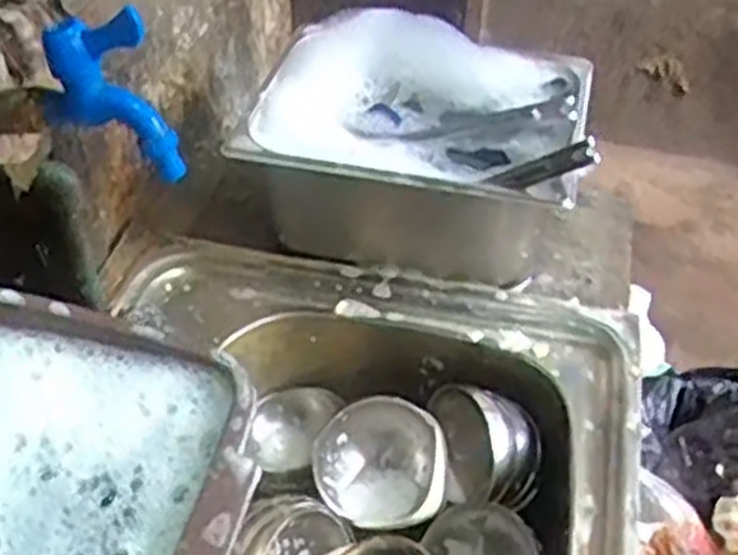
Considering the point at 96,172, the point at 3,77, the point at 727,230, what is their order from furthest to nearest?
the point at 727,230 > the point at 96,172 > the point at 3,77

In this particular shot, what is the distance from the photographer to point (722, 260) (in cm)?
199.3

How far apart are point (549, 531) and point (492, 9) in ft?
4.942

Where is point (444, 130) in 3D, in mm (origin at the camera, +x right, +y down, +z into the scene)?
(71, -138, 872)

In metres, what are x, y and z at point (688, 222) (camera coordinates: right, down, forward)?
(0.705, -0.121, 2.050)

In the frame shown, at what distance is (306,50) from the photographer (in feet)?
3.068

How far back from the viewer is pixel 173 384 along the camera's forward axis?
23.41 inches

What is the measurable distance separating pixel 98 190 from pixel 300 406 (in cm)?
27.9

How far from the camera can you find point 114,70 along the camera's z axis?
85.1cm

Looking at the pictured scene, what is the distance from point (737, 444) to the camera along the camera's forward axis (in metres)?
1.170

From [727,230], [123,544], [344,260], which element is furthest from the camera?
[727,230]

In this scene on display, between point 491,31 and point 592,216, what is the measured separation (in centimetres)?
117.0

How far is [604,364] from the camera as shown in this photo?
2.710 ft

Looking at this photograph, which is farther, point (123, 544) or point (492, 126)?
point (492, 126)

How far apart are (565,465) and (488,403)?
0.081 meters

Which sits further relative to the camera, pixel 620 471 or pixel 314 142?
pixel 314 142

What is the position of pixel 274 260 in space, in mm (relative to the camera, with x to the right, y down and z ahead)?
(-94, -17, 925)

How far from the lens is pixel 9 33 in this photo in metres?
0.635

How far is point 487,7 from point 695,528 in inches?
52.02

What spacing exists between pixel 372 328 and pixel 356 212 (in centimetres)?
11.1

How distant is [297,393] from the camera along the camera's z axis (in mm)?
900

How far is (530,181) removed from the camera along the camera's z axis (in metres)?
0.794

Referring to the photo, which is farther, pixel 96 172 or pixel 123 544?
pixel 96 172
